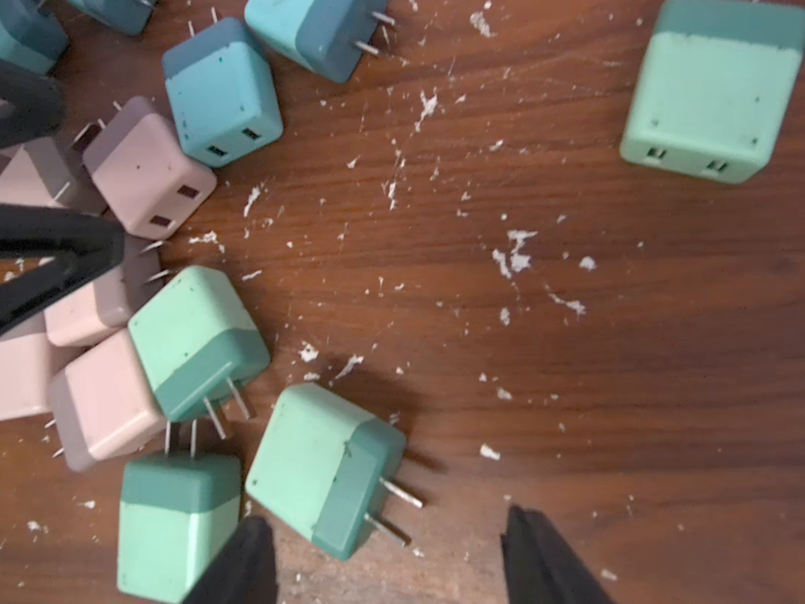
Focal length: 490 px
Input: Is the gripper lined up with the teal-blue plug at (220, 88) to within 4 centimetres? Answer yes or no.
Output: No.
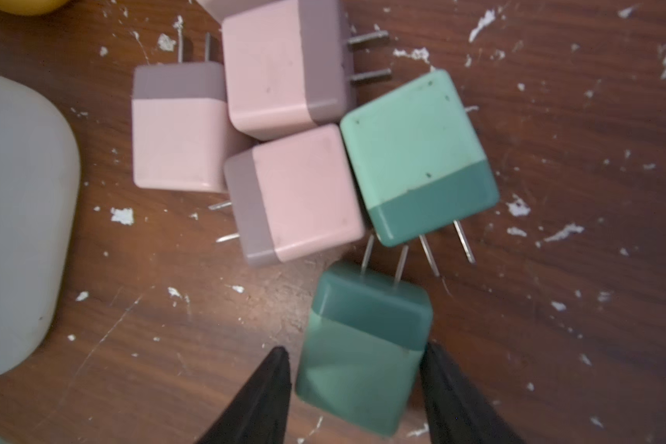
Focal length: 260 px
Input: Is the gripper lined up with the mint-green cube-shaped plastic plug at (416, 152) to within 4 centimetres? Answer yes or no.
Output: No.
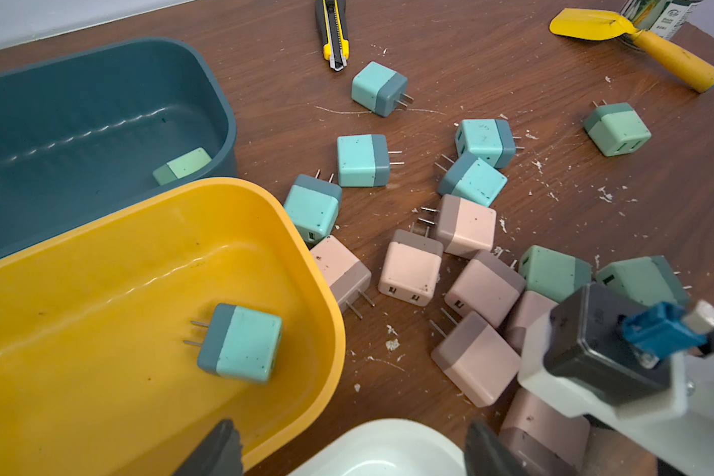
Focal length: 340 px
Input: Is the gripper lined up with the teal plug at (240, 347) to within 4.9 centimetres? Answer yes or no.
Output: No.
